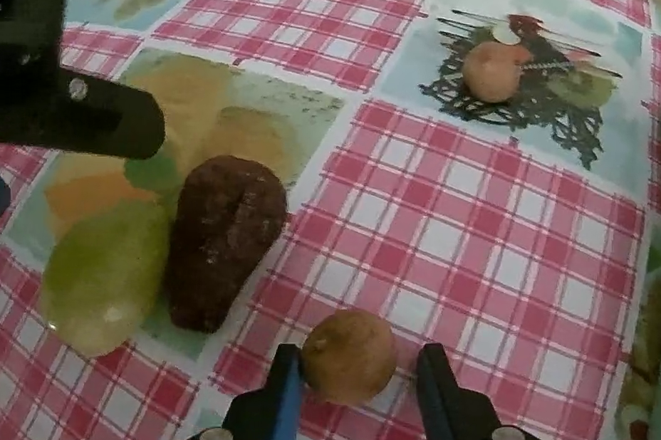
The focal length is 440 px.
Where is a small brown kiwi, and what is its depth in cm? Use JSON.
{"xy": [347, 354], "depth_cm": 11.3}
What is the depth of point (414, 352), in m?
0.13
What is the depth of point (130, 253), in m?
0.11
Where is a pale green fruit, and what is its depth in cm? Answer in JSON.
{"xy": [102, 278], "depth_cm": 10.8}
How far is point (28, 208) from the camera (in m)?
0.15
